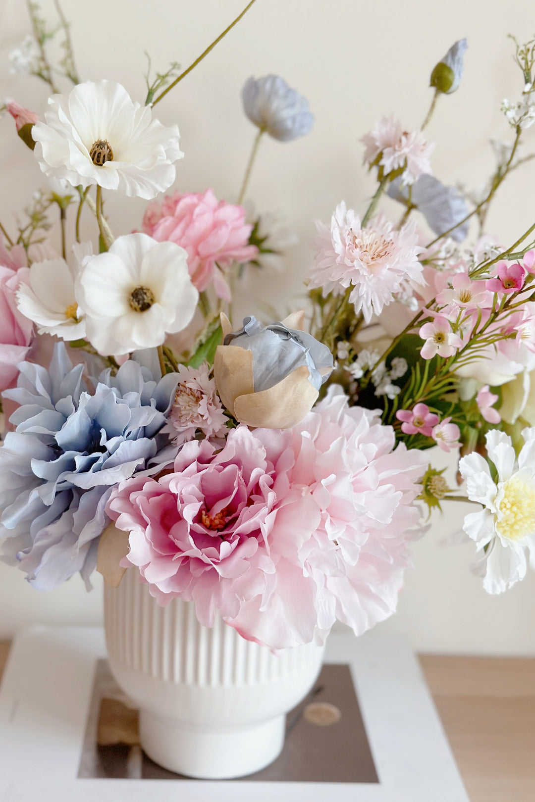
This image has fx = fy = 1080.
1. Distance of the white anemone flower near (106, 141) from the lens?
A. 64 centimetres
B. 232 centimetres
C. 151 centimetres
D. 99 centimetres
A. 64 centimetres
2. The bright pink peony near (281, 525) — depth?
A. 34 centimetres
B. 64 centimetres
B. 64 centimetres
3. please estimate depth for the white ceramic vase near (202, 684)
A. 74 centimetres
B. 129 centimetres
A. 74 centimetres
